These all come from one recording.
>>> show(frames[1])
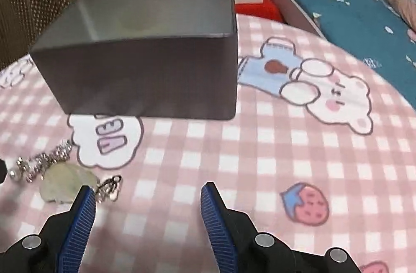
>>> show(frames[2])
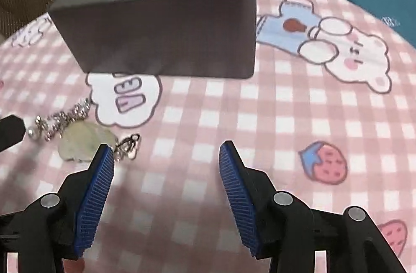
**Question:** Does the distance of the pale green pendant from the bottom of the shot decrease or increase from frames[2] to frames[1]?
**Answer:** Decrease

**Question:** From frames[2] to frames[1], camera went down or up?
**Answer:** Up

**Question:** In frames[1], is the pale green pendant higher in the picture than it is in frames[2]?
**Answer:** No

